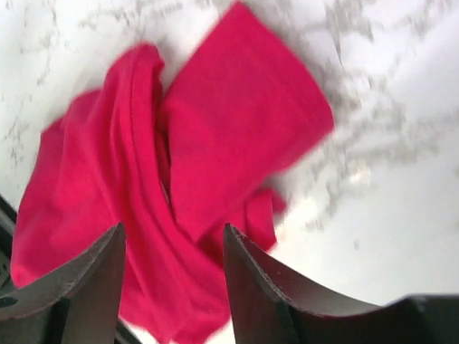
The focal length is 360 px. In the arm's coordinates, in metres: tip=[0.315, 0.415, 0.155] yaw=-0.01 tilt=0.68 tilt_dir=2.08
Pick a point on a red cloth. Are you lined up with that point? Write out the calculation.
Red cloth: pixel (131, 149)
Where the gripper would land if lowered vertically: (227, 178)
Offset right in the picture ≈ -0.075 m
Offset up in the picture ≈ 0.013 m
Picture right, in the arm's axes = (cos(yaw), sin(yaw)) = (cos(-0.01), sin(-0.01)) = (1.000, -0.010)
Picture up, in the arm's axes = (-sin(yaw), cos(yaw)) = (0.010, 1.000)
Move = offset right × picture right + offset up × picture up = -0.075 × (1.000, -0.010) + 0.013 × (0.010, 1.000) = (-0.075, 0.014) m
New position = tip + move = (0.315, 0.415) + (-0.075, 0.014) = (0.240, 0.429) m
Length of the move = √((-0.075)² + 0.014²) = 0.076 m
Lined up (within 0.02 m)? 0.076 ≥ 0.02, so no
